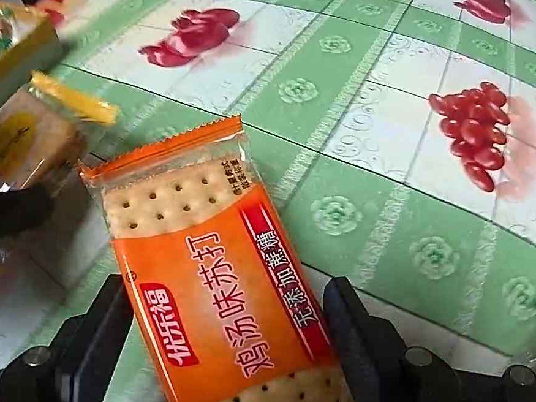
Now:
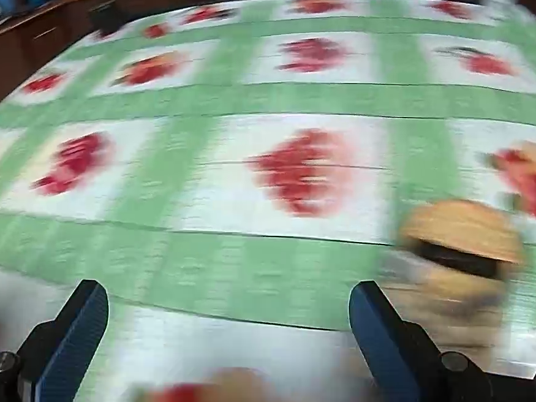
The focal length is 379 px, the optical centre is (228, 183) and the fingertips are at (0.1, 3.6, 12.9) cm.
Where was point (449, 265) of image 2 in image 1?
out of view
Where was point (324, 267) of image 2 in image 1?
[498, 264]
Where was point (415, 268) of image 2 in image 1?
out of view
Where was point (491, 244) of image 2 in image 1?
out of view
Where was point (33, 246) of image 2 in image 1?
[129, 123]
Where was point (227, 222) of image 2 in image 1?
[387, 163]
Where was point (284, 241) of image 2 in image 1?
[453, 211]
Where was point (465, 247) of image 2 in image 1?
out of view
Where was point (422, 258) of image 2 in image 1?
out of view
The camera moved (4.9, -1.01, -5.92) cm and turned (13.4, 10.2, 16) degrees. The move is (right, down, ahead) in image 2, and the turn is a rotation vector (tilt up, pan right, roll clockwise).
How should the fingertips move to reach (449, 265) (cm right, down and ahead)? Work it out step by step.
In image 1: out of view, so can't triangulate
Depth ≈ 17.0 cm
Right of the camera ≈ 11.6 cm
Down from the camera ≈ 4.3 cm
Offset = (right, down, depth) − fingertips = (11.6, 4.3, 17.0) − (0.1, 3.6, 12.9) = (11.5, 0.7, 4.1) cm
Between the fingers? no
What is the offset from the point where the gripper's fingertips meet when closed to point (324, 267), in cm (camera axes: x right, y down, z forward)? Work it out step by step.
In image 1: (498, 264)
Lens distortion: too large to triangulate
Depth ≈ 20.5 cm
Right of the camera ≈ 5.5 cm
Down from the camera ≈ 4.7 cm
Offset = (right, down, depth) − fingertips = (5.5, 4.7, 20.5) − (0.1, 3.6, 12.9) = (5.4, 1.1, 7.6) cm
Between the fingers? no
